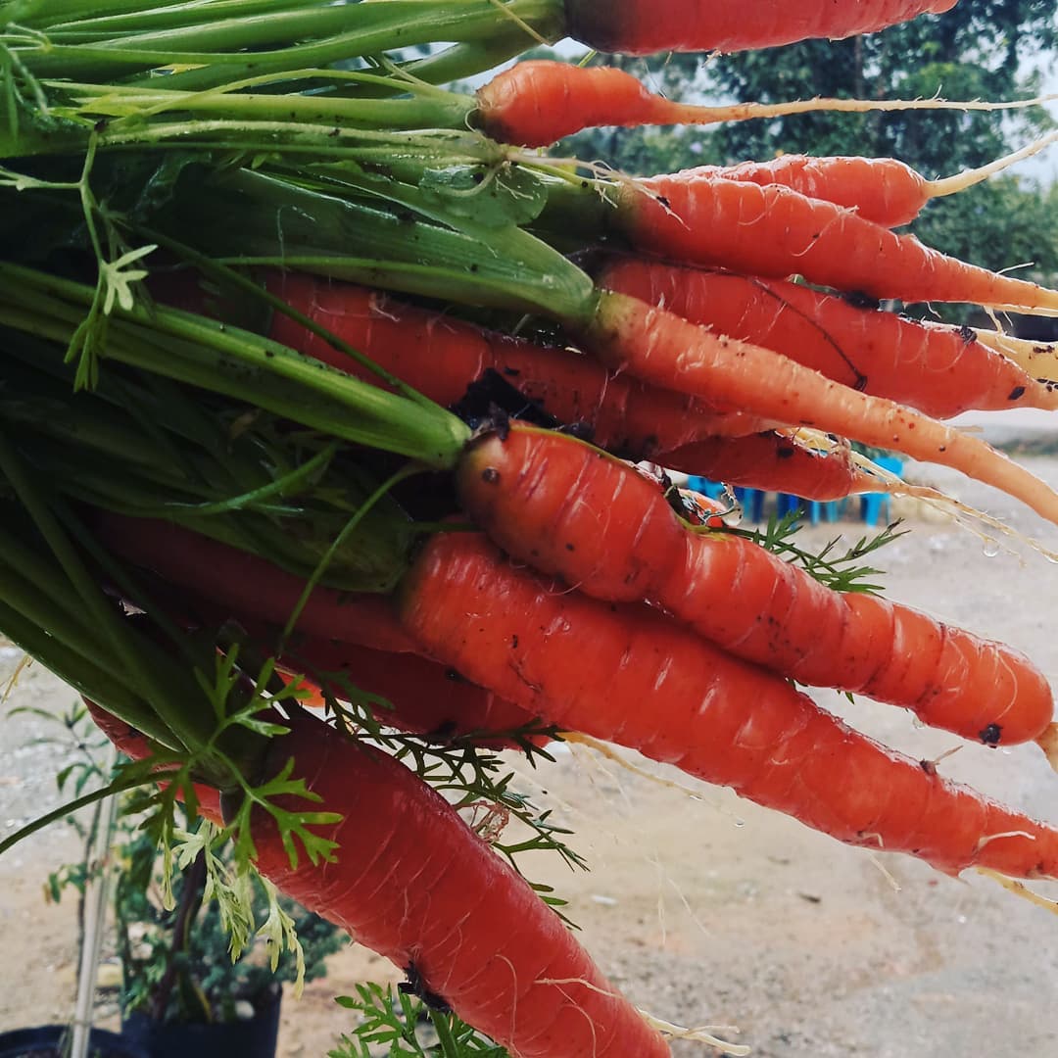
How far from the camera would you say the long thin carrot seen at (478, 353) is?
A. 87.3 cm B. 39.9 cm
B
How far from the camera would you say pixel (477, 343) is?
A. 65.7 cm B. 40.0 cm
B
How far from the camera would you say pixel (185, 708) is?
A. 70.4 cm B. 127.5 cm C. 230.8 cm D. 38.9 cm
D
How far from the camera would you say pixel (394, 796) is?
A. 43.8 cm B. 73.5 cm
A
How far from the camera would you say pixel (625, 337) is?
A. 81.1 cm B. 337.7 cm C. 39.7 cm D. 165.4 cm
C
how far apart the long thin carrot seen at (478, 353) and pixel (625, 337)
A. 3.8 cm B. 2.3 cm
A
